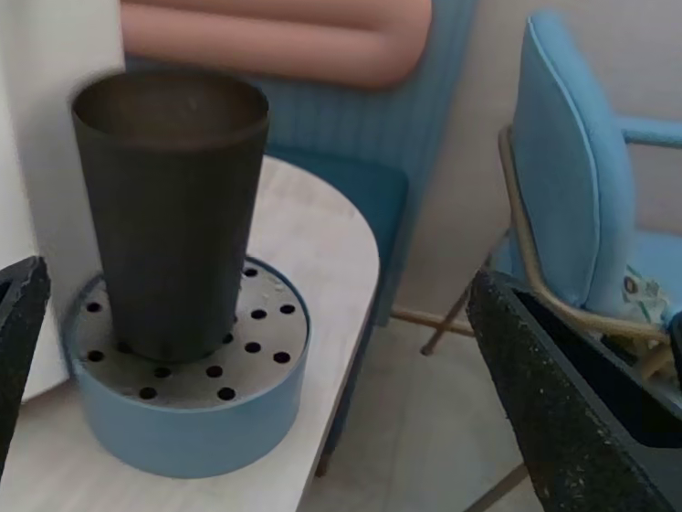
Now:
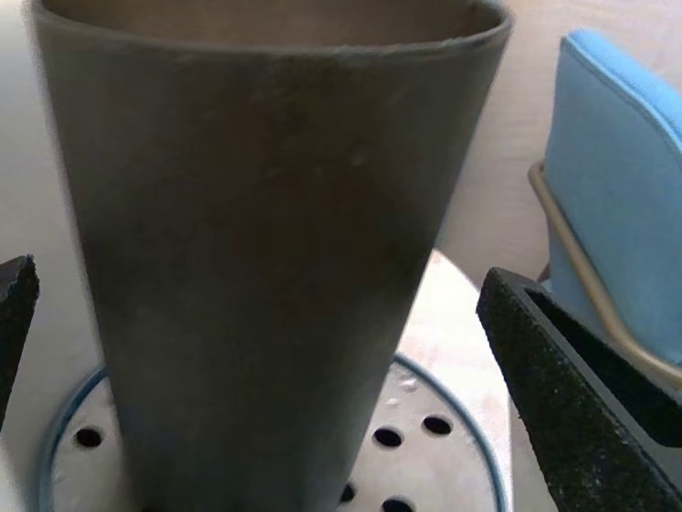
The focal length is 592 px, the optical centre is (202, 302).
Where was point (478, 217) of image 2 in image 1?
[460, 172]
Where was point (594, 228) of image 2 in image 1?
[532, 188]
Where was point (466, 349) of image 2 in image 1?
[355, 275]
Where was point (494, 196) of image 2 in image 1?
[475, 153]
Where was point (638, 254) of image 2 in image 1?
[553, 213]
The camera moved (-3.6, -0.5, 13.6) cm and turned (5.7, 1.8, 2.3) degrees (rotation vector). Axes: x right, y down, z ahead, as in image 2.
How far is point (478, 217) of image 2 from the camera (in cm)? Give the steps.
In image 1: (460, 172)
Lens distortion: small
Without the rotation = (460, 172) rotated by (-5.7, -1.8, -2.3) degrees = (430, 224)
Disparity in x = 430 − 478 = -48 px
Pixels from centre = 430 − 202 = 228 px
Depth = (focal length × move right − pixels from centre × move ahead) / disparity = (592 × (-3.6) − 228 × 13.6) / (-48) = (-2131.2 − 3100.8) / (-48) = -5232 / (-48) = 109.0 cm
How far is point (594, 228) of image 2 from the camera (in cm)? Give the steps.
In image 1: (532, 188)
Lens distortion: small
Without the rotation = (532, 188) rotated by (-5.7, -1.8, -2.3) degrees = (500, 237)
Disparity in x = 500 − 594 = -94 px
Pixels from centre = 500 − 202 = 298 px
Depth = (focal length × move right − pixels from centre × move ahead) / disparity = (592 × (-3.6) − 298 × 13.6) / (-94) = (-2131.2 − 4052.8) / (-94) = -6184 / (-94) = 65.8 cm
